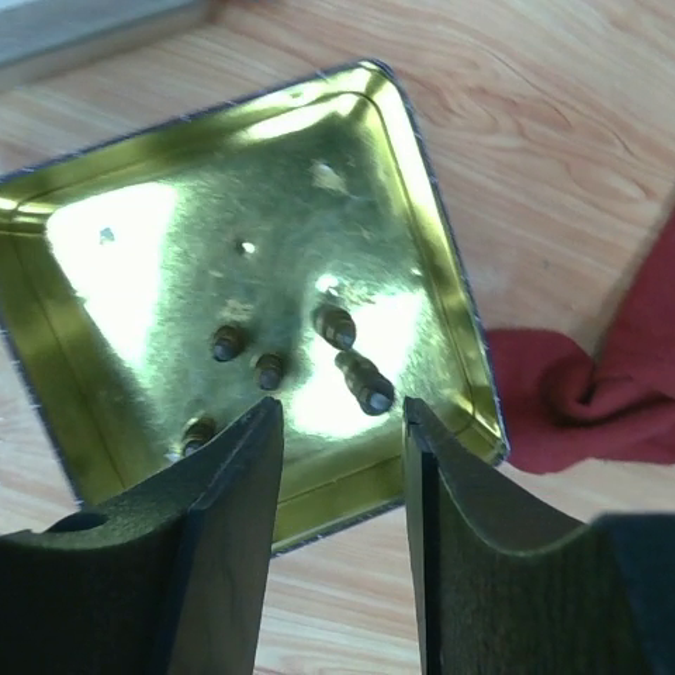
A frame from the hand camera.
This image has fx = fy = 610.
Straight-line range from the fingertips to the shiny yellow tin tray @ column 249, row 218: 15.0 centimetres.
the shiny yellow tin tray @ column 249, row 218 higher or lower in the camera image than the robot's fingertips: Higher.
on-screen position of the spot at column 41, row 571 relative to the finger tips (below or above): Below.
